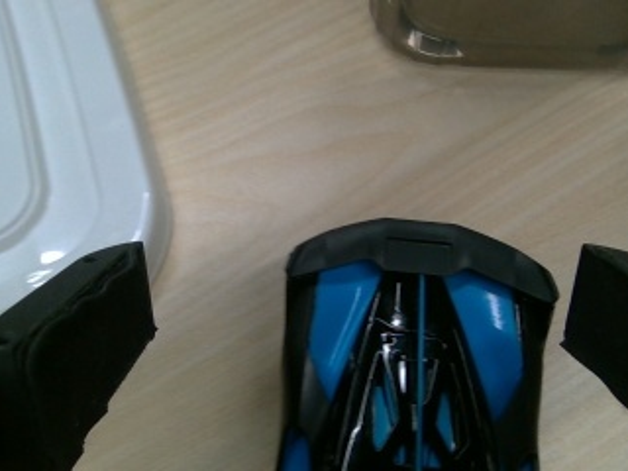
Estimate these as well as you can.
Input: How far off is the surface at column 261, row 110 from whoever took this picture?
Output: 16.3 centimeters
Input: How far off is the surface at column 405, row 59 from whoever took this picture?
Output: 17.2 centimeters
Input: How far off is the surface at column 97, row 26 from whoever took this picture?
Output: 16.5 centimeters
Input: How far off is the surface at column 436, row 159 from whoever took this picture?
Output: 15.6 centimeters
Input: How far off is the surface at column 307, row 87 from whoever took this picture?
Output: 16.7 centimeters
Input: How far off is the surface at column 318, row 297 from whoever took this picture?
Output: 10.4 centimeters
